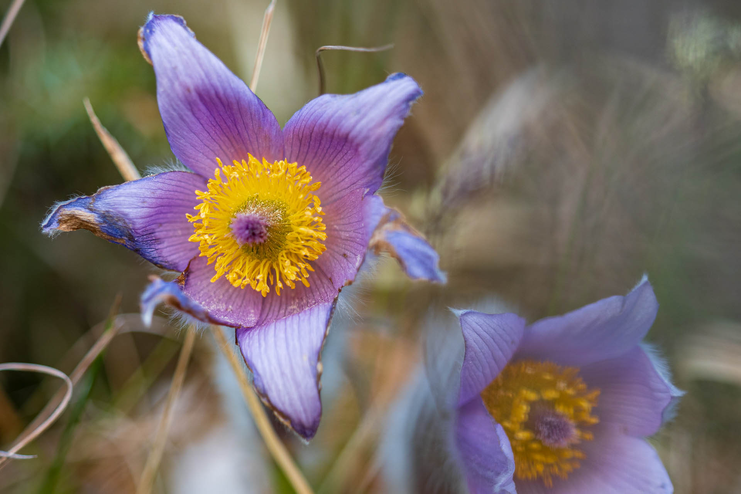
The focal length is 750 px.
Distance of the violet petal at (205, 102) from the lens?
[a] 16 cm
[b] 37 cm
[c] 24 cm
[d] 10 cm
[d] 10 cm

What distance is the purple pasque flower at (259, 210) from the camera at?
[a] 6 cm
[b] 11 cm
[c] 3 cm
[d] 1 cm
[b] 11 cm

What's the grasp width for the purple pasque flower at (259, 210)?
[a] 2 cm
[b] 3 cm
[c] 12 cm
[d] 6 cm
[d] 6 cm

